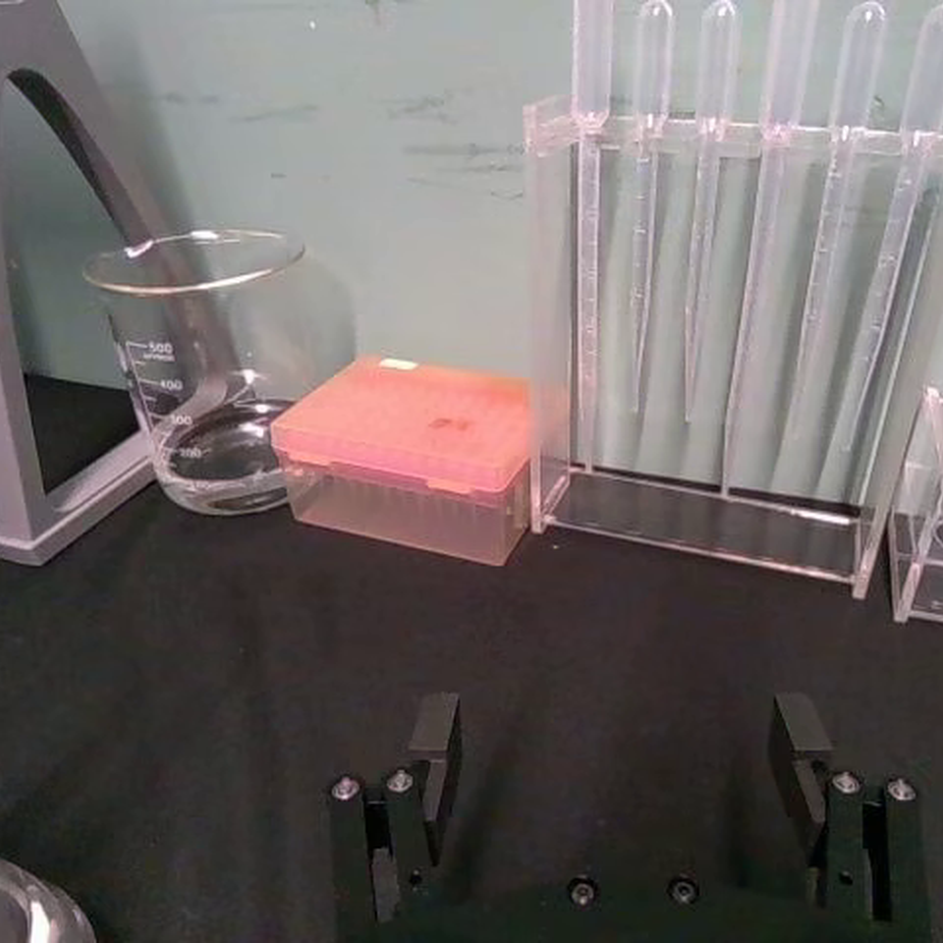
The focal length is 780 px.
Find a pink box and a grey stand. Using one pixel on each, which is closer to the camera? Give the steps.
Pink box: at (403, 452), depth ≈ 33.8 cm
Grey stand: at (20, 44), depth ≈ 30.4 cm
Depths: 30.4 < 33.8
Closer: grey stand
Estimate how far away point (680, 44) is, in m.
0.309
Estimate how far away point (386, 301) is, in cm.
41.1
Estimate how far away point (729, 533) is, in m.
0.371
